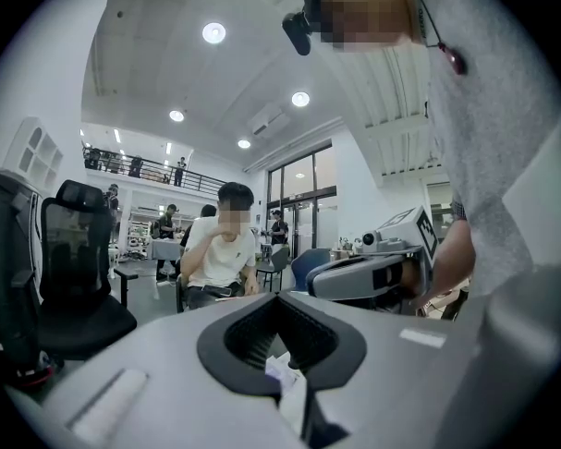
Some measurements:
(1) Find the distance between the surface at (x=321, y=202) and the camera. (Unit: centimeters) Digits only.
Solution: 484
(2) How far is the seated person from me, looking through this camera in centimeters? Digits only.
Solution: 82
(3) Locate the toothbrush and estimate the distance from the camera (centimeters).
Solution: Not in the image.
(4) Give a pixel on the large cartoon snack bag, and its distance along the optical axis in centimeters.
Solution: Not in frame.
